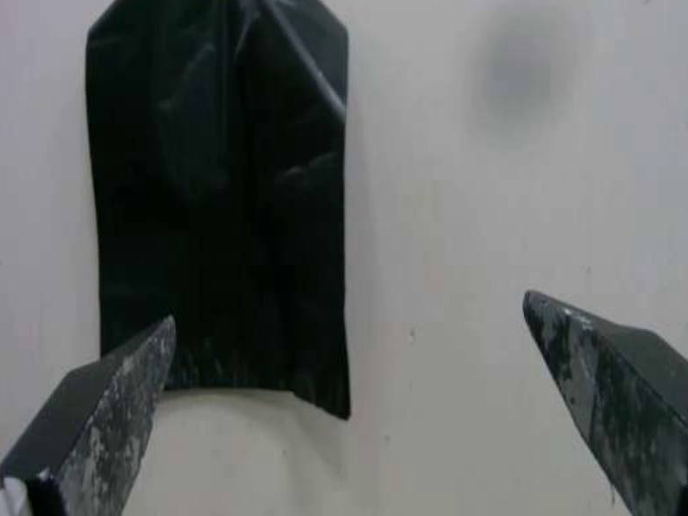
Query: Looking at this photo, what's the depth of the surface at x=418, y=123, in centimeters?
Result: 41.4 centimeters.
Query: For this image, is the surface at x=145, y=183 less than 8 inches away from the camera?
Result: Nope.
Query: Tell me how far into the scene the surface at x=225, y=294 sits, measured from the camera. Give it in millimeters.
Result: 431 millimeters.
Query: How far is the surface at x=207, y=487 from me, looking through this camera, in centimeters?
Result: 45.7 centimeters.
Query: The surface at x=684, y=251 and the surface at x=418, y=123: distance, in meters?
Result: 0.237 meters.
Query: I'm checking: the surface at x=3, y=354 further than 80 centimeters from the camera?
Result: Nope.
